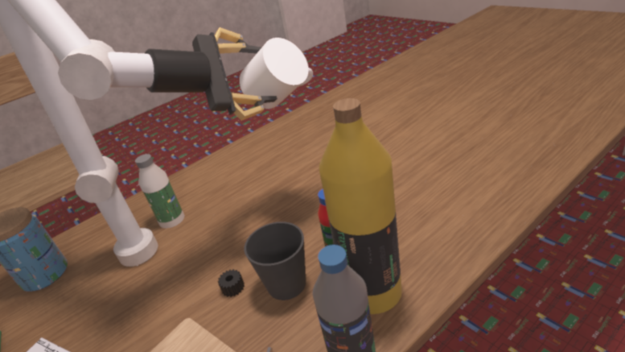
> Camera-wise, the bottle at <363, 204> or the point at <227, 171>, which is closer?
the bottle at <363, 204>
> What's the camera's distance to the mug at <275, 71>?
62.5 cm
> Which is the more faraway one, the point at <612, 191> or the point at <281, 105>?
the point at <281, 105>
> Give the depth of the point at <412, 107> relative to the camera.
109.0 cm
